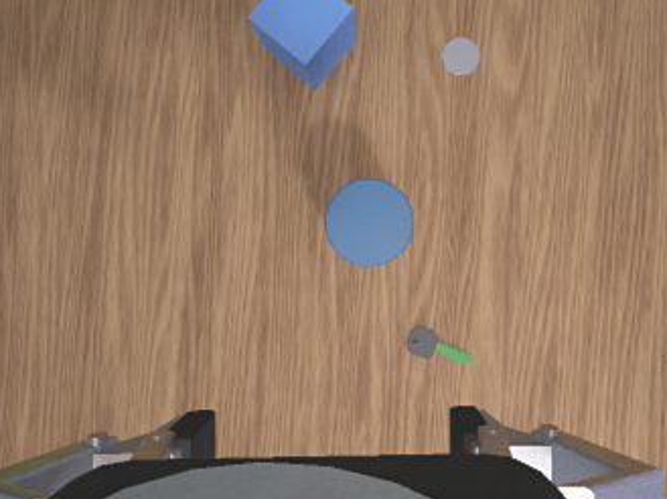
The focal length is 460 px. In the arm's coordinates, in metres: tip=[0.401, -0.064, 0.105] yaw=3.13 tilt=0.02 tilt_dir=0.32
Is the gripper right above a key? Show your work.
Key: at (430, 345)
Where the gripper would land: (356, 337)
Gap right in the image ≈ 0.047 m
Gap up in the image ≈ -0.004 m
Image right, in the arm's axes = (cos(yaw), sin(yaw)) = (cos(3.13), sin(3.13)) = (-1.000, 0.012)
Image up, in the arm's axes = (-sin(yaw), cos(yaw)) = (-0.012, -1.000)
Move = gap right × image right + gap up × image up = 0.047 × (-1.000, 0.012) + (-0.004) × (-0.012, -1.000) = (-0.047, 0.005) m
Target = tip + move = (0.401, -0.064) + (-0.047, 0.005) = (0.354, -0.059) m
Distance to move = √((-0.047)² + 0.005²) = 0.047 m
Lined up (within 0.02 m)? 0.047 ≥ 0.02, so no
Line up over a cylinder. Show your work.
Cylinder: at (369, 222)
Where the gripper would land: (356, 337)
Gap right in the image ≈ 0.009 m
Gap up in the image ≈ 0.072 m
Image right, in the arm's axes = (cos(yaw), sin(yaw)) = (cos(3.13), sin(3.13)) = (-1.000, 0.012)
Image up, in the arm's axes = (-sin(yaw), cos(yaw)) = (-0.012, -1.000)
Move = gap right × image right + gap up × image up = 0.009 × (-1.000, 0.012) + 0.072 × (-0.012, -1.000) = (-0.010, -0.072) m
Target = tip + move = (0.401, -0.064) + (-0.010, -0.072) = (0.391, -0.136) m
Distance to move = √((-0.010)² + (-0.072)²) = 0.073 m
Lined up to begin with (within 0.02 m)? 0.073 ≥ 0.02, so no
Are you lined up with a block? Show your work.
Block: at (305, 25)
Where the gripper would land: (356, 337)
Gap right in the image ≈ -0.027 m
Gap up in the image ≈ 0.183 m
Image right, in the arm's axes = (cos(yaw), sin(yaw)) = (cos(3.13), sin(3.13)) = (-1.000, 0.012)
Image up, in the arm's axes = (-sin(yaw), cos(yaw)) = (-0.012, -1.000)
Move = gap right × image right + gap up × image up = -0.027 × (-1.000, 0.012) + 0.183 × (-0.012, -1.000) = (0.025, -0.183) m
Target = tip + move = (0.401, -0.064) + (0.025, -0.183) = (0.426, -0.247) m
Distance to move = √(0.025² + (-0.183)²) = 0.185 m
Lined up (within 0.02 m)? 0.185 ≥ 0.02, so no
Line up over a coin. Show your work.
Coin: at (461, 57)
Where the gripper would land: (356, 337)
Gap right in the image ≈ 0.068 m
Gap up in the image ≈ 0.181 m
Image right, in the arm's axes = (cos(yaw), sin(yaw)) = (cos(3.13), sin(3.13)) = (-1.000, 0.012)
Image up, in the arm's axes = (-sin(yaw), cos(yaw)) = (-0.012, -1.000)
Move = gap right × image right + gap up × image up = 0.068 × (-1.000, 0.012) + 0.181 × (-0.012, -1.000) = (-0.070, -0.180) m
Target = tip + move = (0.401, -0.064) + (-0.070, -0.180) = (0.331, -0.244) m
Distance to move = √((-0.070)² + (-0.180)²) = 0.193 m
Lined up to begin with (within 0.02 m)? 0.193 ≥ 0.02, so no
